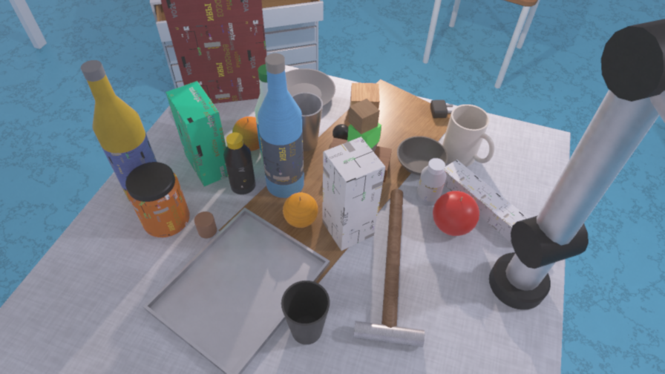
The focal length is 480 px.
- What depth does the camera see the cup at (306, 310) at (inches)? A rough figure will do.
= 31
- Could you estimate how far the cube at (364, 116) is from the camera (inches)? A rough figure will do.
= 35
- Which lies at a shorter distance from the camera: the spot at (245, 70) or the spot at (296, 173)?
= spot at (296, 173)
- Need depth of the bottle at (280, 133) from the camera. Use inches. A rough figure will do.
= 32
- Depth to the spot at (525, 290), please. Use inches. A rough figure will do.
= 31
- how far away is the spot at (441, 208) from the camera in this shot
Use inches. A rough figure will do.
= 34
